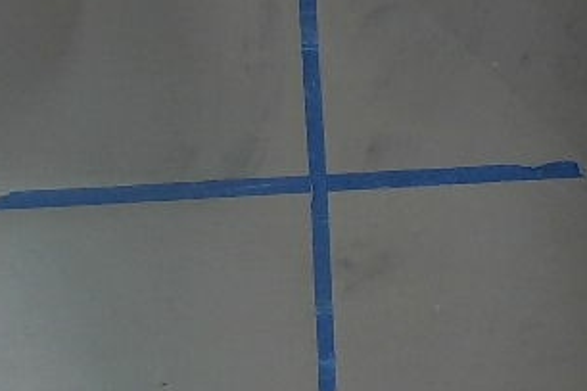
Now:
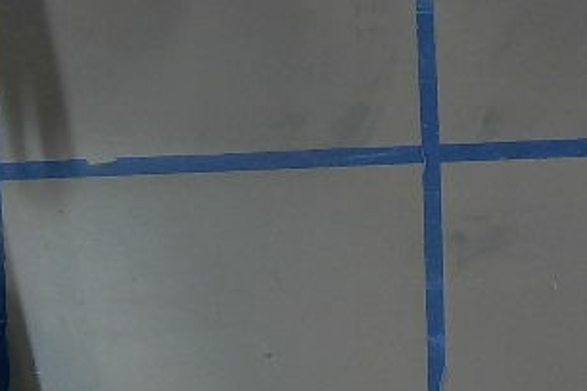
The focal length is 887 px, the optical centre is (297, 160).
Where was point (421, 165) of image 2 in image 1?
[308, 195]
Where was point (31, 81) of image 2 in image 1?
out of view
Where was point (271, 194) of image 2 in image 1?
[164, 225]
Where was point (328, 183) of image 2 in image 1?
[220, 213]
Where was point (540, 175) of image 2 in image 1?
[420, 202]
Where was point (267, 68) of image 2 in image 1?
[159, 102]
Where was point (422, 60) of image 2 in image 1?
[308, 94]
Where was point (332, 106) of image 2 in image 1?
[223, 138]
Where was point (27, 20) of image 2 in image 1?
out of view
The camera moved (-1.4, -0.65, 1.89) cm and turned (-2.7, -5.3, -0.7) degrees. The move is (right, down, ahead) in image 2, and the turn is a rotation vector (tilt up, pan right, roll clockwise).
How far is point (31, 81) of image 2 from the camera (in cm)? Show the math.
Same point in image 1: out of view, so can't triangulate
Depth ≈ 49.0 cm
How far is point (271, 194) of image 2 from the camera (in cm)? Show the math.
Same point in image 1: (164, 225)
Lens distortion: small
Without the rotation = (164, 225) rotated by (2.7, 5.3, 0.7) degrees = (247, 182)
Shift in x = 247 − 271 = -24 px
Pixels from centre = 247 − 297 = -50 px
Depth = (focal length × move right − pixels from centre × move ahead) ÷ shift = (887 × (-1.4) − (-50) × 1.89) ÷ (-24) = (-1241.8 − (-94.5)) ÷ (-24) = -1147.3 ÷ (-24) = 47.8 cm
